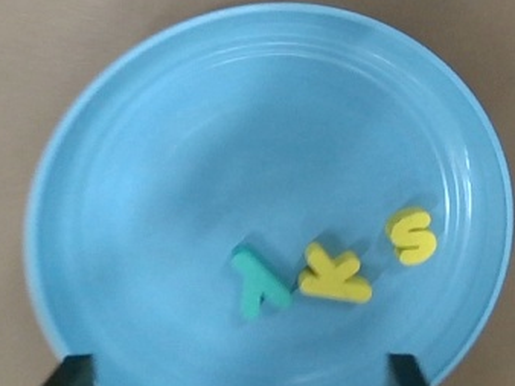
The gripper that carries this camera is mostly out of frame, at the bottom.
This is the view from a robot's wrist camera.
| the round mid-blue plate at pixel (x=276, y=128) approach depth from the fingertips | 88 mm |
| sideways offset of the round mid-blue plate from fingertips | 9 mm right |
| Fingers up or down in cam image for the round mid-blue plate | up |
